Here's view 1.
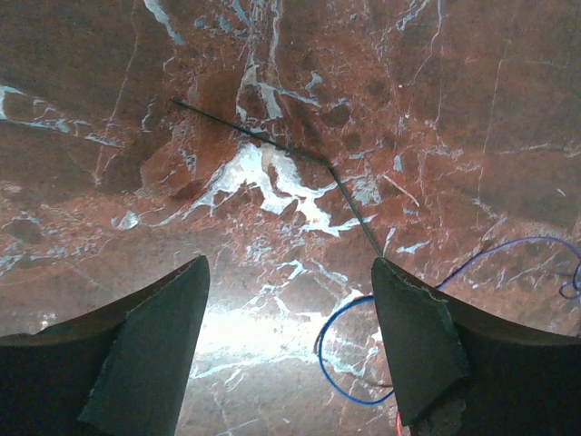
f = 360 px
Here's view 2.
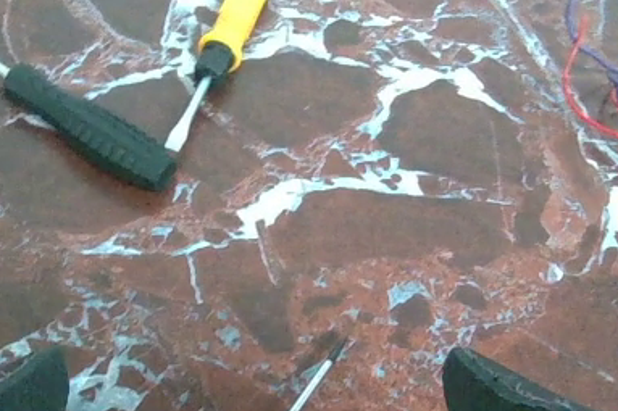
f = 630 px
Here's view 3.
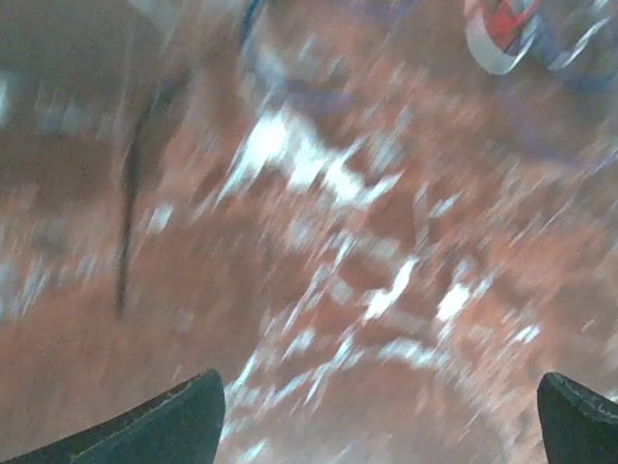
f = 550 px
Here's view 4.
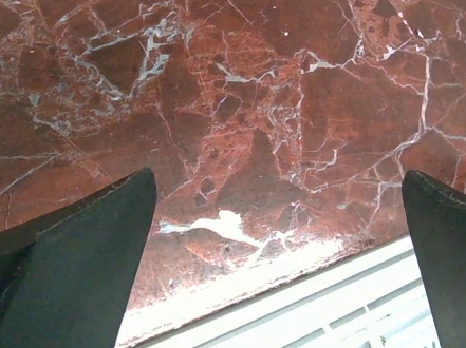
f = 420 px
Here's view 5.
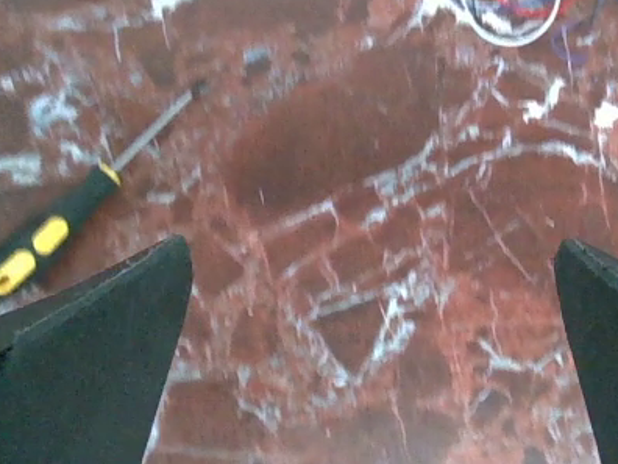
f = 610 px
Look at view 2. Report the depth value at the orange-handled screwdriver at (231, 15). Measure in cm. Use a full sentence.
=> The orange-handled screwdriver at (231, 15) appears at a camera distance of 27.6 centimeters.
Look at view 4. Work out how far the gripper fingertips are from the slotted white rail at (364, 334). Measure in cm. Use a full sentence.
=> The separation between the fingertips and the slotted white rail at (364, 334) measures 27.9 centimeters.
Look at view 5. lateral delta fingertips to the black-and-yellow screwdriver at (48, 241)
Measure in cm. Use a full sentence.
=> I need to move sideways to line up with the black-and-yellow screwdriver at (48, 241), and the move is 15.4 centimeters to the left.
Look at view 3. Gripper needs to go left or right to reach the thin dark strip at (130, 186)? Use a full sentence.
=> Relative to the gripper, the thin dark strip at (130, 186) is on the left.
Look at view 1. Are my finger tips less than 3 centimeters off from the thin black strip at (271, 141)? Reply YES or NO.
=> NO.
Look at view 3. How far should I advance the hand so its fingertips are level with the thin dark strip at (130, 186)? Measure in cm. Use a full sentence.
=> The thin dark strip at (130, 186) lies ahead of the gripper tips, along the gripper axis, by 10.5 centimeters.
